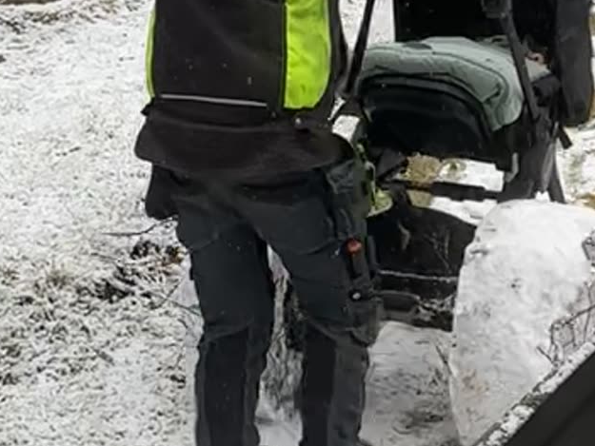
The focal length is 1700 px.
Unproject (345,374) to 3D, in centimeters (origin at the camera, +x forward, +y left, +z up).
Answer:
(413, -11, -36)

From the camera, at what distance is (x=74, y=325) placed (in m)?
5.45

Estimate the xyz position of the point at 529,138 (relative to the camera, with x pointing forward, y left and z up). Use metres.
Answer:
(4.83, -0.65, 0.24)

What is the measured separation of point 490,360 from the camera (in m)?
4.38

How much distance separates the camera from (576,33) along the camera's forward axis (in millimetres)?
4886

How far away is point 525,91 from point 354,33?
13.6ft

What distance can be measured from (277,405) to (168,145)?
131 cm

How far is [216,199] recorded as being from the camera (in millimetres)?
3936

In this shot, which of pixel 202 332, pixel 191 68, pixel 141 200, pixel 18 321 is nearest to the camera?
pixel 191 68

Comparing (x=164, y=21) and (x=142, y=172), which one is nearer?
(x=164, y=21)

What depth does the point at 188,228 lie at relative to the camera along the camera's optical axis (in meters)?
4.01

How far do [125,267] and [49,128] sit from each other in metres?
1.51

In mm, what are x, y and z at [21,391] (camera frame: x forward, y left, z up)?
(5081, 828, -506)

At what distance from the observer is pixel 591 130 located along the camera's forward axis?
790 cm

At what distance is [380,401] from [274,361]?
403 millimetres

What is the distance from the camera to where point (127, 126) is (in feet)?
23.6

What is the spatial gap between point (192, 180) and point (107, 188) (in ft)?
8.48

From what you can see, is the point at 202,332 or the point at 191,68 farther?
the point at 202,332

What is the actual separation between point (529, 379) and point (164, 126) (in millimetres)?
1165

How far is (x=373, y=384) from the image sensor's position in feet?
17.1

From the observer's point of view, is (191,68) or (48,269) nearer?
(191,68)

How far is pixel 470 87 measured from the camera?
469 centimetres

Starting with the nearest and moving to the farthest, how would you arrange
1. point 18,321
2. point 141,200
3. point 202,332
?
point 202,332, point 18,321, point 141,200
